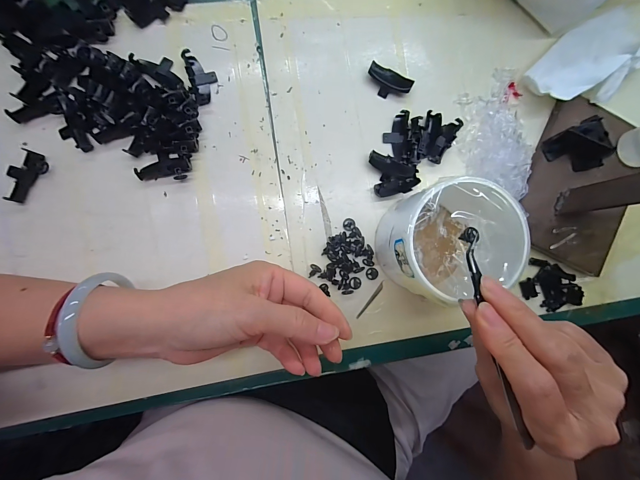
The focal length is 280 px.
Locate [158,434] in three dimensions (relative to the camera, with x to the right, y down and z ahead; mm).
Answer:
(-114, 137, 199)

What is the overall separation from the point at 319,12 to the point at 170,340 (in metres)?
0.291

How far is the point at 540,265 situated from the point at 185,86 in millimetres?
355

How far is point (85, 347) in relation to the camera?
168 millimetres

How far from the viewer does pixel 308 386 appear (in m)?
0.292

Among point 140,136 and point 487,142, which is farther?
point 487,142

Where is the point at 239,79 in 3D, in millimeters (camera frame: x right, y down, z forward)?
(-70, -139, 245)

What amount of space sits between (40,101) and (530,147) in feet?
1.376

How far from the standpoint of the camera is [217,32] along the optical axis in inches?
9.65

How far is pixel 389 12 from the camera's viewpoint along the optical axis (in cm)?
25.9

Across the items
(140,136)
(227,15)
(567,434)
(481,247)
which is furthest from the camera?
(227,15)

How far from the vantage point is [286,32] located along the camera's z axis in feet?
0.824

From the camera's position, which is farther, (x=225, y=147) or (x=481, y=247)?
(x=225, y=147)

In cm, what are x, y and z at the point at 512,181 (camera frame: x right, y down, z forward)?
(17.3, -5.2, 25.4)

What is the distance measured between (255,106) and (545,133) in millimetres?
274

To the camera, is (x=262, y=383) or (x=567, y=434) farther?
(x=262, y=383)

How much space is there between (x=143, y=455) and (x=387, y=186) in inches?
10.27

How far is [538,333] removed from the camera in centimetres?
14.9

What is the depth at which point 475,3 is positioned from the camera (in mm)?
269

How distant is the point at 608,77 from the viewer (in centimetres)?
25.4

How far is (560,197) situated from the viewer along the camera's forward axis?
0.261 meters

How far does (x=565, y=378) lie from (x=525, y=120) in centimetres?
23.5

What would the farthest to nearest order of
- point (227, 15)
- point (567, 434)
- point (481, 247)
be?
point (227, 15) > point (481, 247) > point (567, 434)
